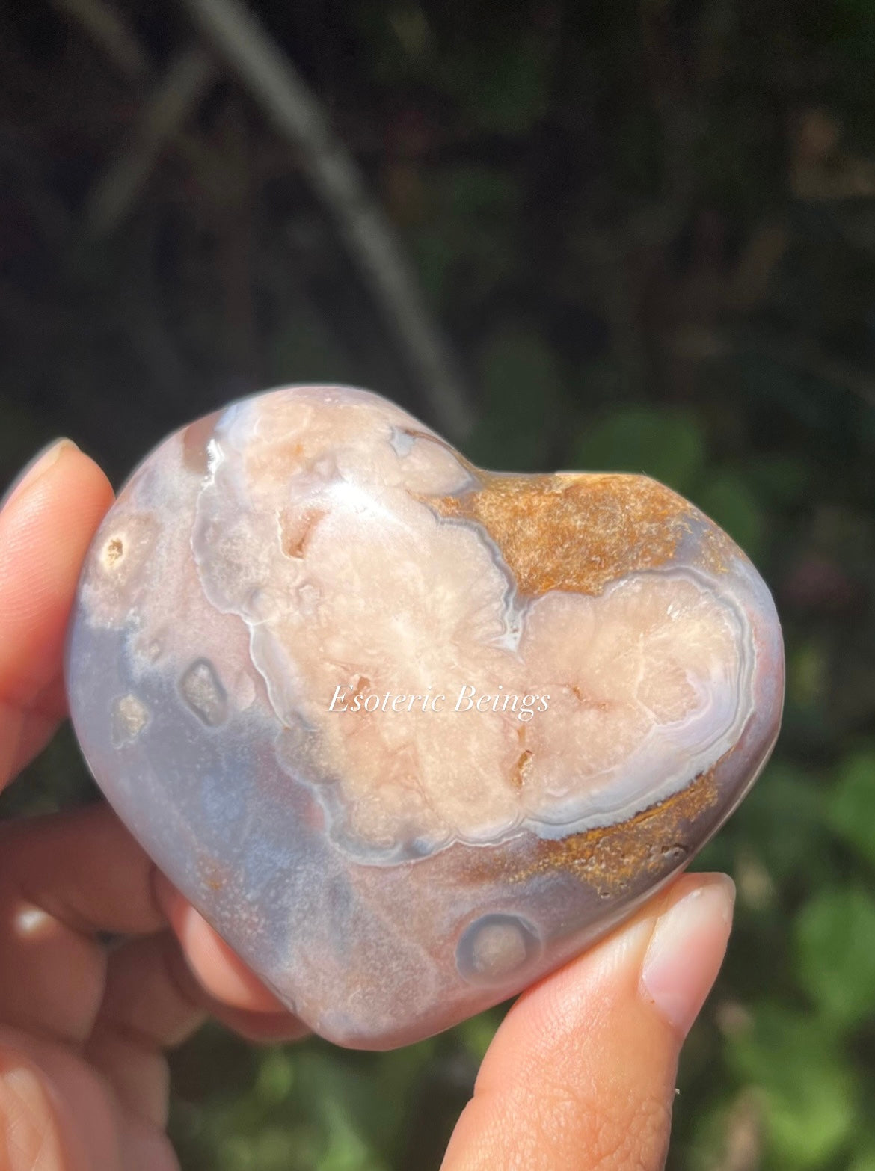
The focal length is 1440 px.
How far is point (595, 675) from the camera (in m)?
0.14
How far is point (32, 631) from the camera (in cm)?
15.1
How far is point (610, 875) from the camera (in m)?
0.14
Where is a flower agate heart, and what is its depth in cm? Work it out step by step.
Pixel: (413, 703)
Edge pixels: (74, 621), (753, 779)
Span in the image = sqrt((753 - 74)**2 + (779 - 621)**2) = 697 px
Actual span ~ 6.8 cm
Distance = focal length * actual span / span in the image = 1440 * 6.8 / 697 = 14.0 cm
